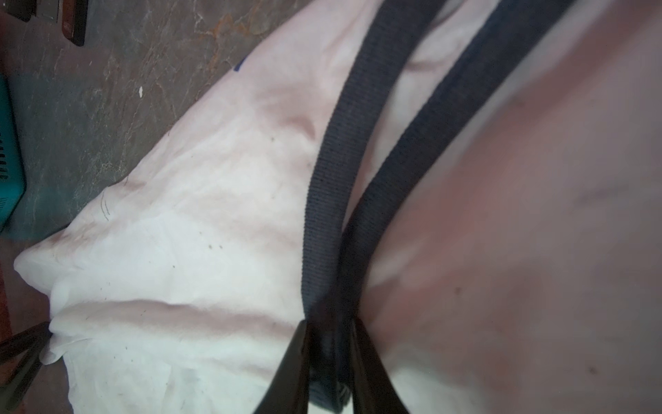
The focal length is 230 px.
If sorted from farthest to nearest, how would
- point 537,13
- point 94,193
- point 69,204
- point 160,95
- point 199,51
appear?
1. point 69,204
2. point 94,193
3. point 160,95
4. point 199,51
5. point 537,13

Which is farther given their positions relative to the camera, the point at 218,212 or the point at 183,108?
the point at 183,108

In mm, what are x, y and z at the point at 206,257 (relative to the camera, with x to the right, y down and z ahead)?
(-62, 27, 120)

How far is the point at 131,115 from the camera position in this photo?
19.0cm

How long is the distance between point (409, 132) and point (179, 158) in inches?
4.51

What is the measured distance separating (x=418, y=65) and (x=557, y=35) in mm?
35

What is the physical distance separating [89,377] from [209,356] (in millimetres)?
258

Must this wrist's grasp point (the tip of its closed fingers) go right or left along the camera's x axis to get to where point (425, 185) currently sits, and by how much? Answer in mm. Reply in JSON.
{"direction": "right", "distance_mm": 36}

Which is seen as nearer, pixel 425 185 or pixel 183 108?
pixel 425 185

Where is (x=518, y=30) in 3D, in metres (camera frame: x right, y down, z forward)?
(0.052, -0.043, 0.062)

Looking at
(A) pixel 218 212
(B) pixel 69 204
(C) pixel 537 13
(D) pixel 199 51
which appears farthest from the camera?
(B) pixel 69 204

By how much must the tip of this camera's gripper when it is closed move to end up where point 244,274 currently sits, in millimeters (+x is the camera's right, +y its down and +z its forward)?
(-38, -18, 17)

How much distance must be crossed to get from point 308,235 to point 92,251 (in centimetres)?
21.5

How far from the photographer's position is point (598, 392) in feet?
0.222

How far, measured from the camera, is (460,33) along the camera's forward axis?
0.224 ft

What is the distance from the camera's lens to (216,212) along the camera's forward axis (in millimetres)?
111

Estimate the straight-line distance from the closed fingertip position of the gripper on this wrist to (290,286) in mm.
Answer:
24

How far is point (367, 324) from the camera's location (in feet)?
0.306

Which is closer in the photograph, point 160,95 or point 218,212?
point 218,212

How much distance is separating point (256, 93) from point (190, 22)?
0.308 feet

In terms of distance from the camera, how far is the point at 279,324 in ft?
0.360

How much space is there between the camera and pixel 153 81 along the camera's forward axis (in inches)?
6.72

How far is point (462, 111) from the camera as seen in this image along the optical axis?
0.233 ft

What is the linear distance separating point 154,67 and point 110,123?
0.276 feet

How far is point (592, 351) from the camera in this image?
0.224 ft

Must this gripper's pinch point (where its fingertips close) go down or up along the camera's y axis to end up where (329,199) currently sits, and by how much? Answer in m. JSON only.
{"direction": "up", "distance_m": 0.051}

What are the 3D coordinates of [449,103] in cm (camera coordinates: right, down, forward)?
(3.8, -2.8, 7.1)
